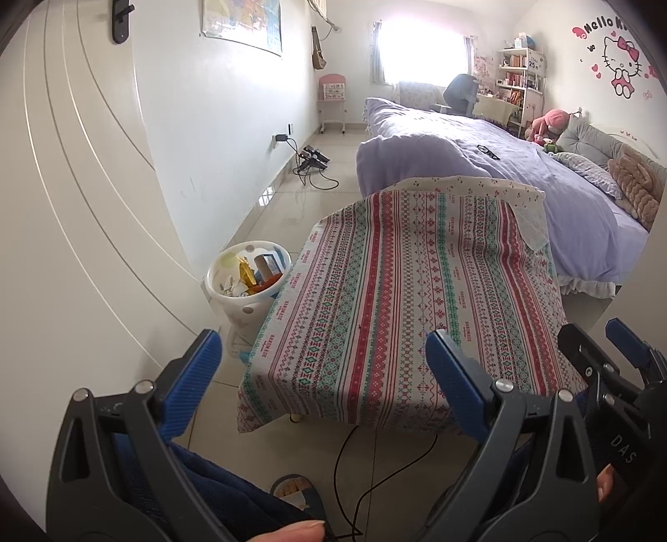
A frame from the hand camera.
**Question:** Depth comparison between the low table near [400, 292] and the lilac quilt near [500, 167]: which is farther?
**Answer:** lilac quilt

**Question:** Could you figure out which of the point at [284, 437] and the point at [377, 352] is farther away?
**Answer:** point at [284, 437]

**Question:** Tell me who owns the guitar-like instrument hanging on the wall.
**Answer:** The photo can't show who owns it, so I can't tell.

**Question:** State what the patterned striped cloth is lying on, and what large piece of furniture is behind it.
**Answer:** The striped cloth is draped over a low table, with a bed behind it.

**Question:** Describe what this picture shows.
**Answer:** A bright bedroom is seen past several black gripper arms with blue pads, with a low table under a striped patterned cloth, a white bin beside it, a bed with lilac bedding, a bookshelf by the window and a Hello Kitty decal on the wall.

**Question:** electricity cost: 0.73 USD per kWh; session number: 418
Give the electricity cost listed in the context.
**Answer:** 0.73 USD per kWh

